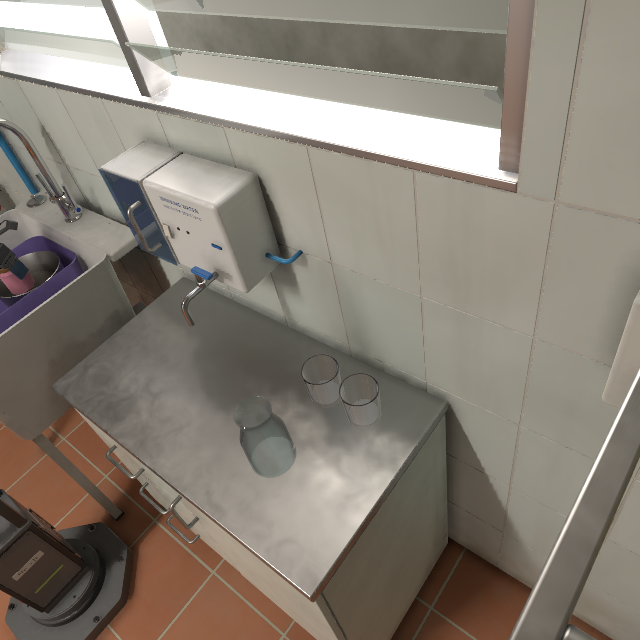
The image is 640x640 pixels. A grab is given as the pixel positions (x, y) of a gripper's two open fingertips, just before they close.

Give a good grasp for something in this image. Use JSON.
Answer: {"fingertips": [[343, 417], [386, 403]]}

